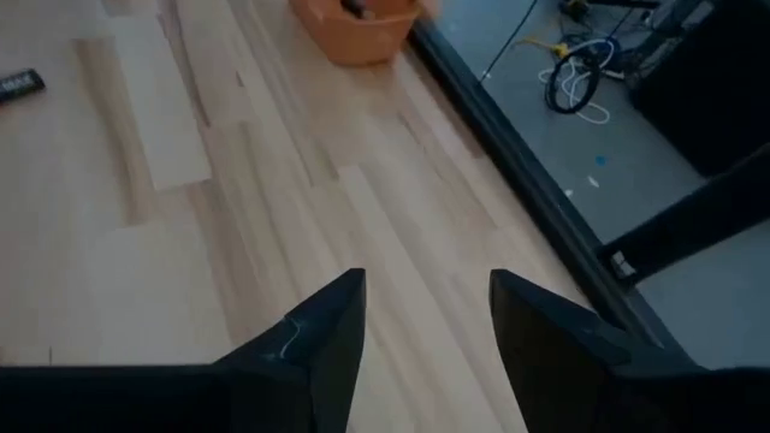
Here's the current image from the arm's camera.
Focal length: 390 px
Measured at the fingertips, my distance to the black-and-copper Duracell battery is 35.7 centimeters.
